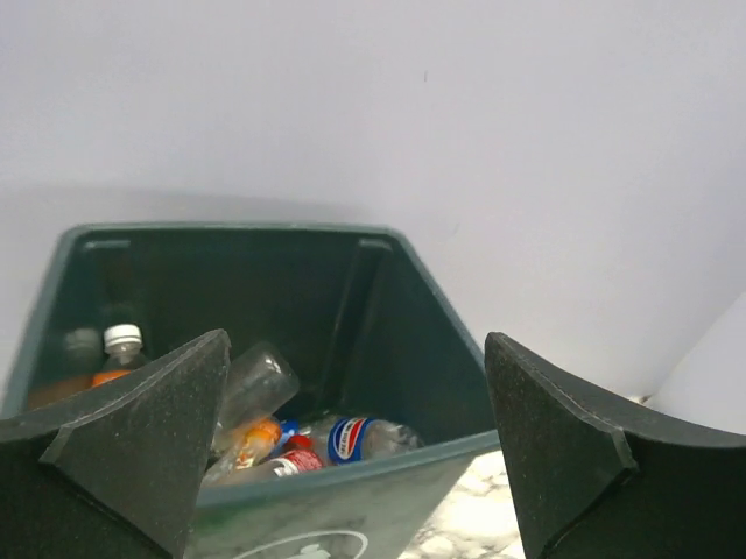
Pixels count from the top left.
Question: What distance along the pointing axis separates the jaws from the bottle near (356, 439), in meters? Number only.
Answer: 0.090

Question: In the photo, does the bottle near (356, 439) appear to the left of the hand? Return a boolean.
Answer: True

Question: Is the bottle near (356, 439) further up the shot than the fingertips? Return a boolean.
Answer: False

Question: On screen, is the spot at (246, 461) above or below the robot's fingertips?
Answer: Below

